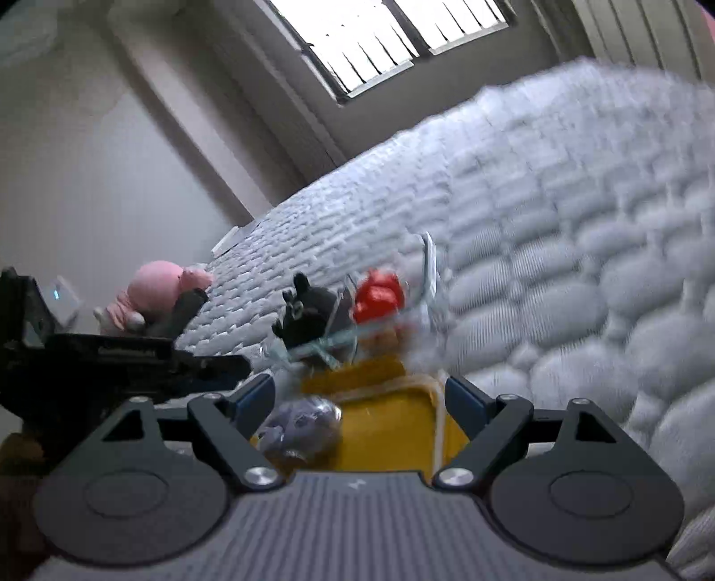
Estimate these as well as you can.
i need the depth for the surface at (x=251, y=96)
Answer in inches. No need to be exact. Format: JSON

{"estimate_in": 75}

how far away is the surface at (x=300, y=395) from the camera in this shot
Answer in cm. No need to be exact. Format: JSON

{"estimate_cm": 33}

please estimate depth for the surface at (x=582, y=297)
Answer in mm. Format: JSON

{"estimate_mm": 212}

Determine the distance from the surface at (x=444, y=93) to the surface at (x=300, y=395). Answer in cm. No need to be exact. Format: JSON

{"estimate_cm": 202}

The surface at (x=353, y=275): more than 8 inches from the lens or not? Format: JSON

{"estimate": true}

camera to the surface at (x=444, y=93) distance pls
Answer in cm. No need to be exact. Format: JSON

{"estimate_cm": 169}

